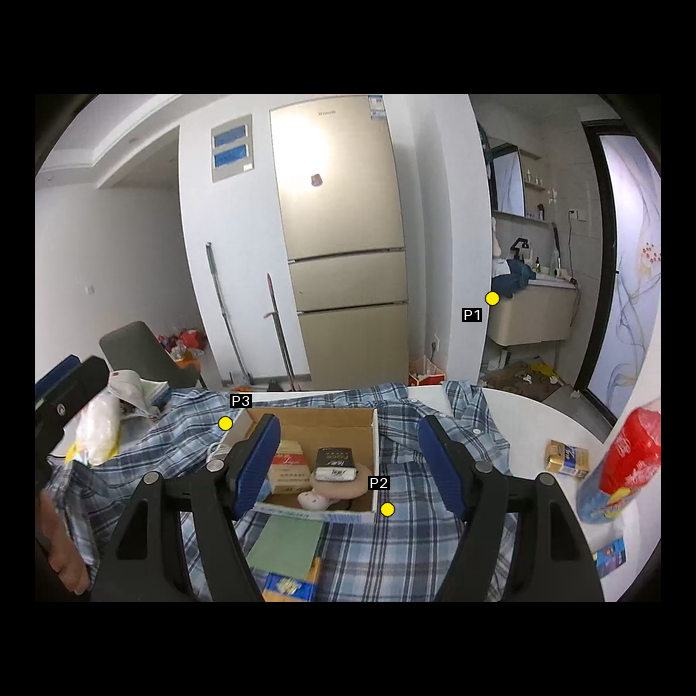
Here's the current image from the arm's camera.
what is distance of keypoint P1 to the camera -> 46.5 in.
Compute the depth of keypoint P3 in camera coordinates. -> 16.6 in.
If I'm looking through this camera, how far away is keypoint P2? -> 10.2 in.
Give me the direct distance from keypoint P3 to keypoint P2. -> 13.4 in.
